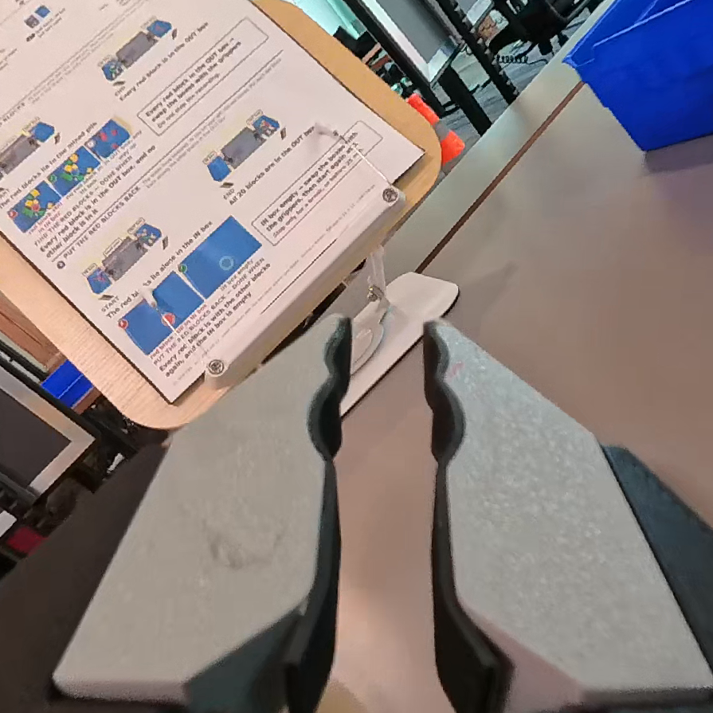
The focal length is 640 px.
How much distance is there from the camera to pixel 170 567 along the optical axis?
0.077 meters

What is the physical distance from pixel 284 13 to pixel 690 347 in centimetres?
43.9

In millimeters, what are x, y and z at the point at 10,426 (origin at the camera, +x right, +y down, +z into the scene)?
(-450, 93, 863)

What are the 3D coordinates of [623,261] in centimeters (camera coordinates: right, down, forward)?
(18.5, -6.5, 43.7)

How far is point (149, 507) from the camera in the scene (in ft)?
0.280

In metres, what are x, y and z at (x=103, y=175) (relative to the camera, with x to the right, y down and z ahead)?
(-0.204, -0.146, 0.541)

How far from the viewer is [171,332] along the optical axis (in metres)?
0.513

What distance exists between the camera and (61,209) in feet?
1.761

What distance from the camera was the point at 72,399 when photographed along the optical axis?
2.262m

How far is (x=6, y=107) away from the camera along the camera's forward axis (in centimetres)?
56.8

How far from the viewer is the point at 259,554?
0.254ft

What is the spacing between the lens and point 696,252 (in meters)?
0.386

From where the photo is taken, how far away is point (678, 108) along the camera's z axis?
47.2cm
